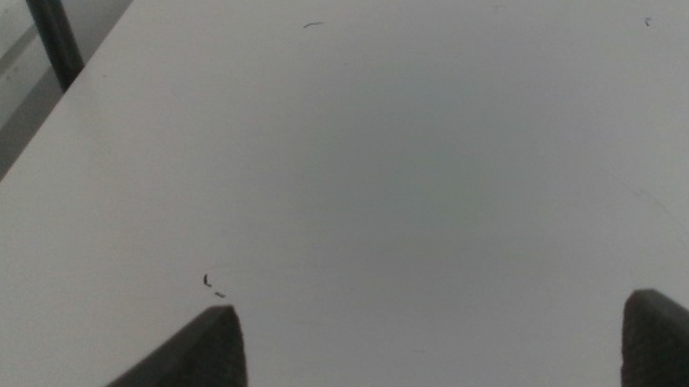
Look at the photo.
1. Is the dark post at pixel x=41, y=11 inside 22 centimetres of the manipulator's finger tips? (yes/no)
No.
